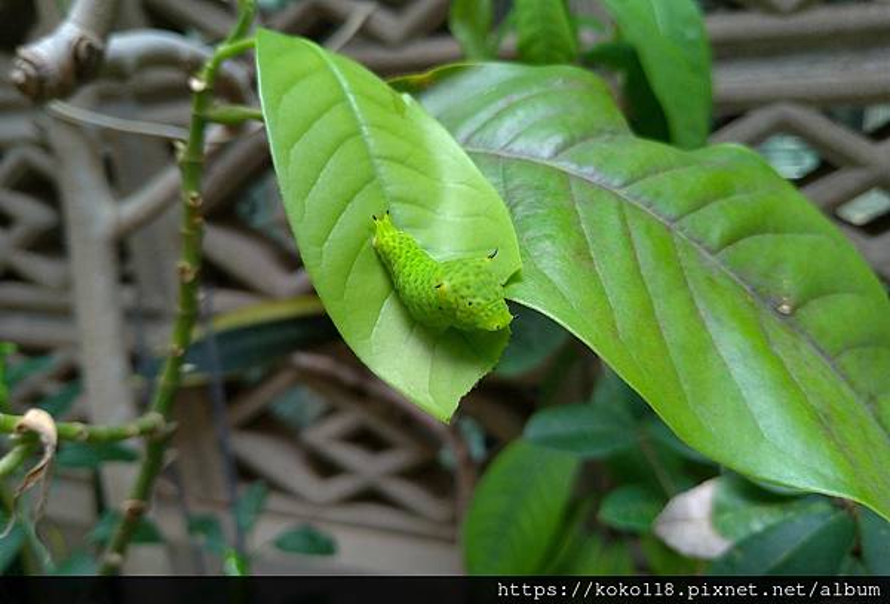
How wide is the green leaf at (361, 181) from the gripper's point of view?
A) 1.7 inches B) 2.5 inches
A) 1.7 inches
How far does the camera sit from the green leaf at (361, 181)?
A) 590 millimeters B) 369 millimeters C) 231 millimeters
C) 231 millimeters
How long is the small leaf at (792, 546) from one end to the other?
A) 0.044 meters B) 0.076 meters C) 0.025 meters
A) 0.044 meters
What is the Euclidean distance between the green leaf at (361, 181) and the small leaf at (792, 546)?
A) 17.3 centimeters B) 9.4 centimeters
A) 17.3 centimeters
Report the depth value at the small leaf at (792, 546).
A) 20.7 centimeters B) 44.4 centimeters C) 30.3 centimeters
C) 30.3 centimeters
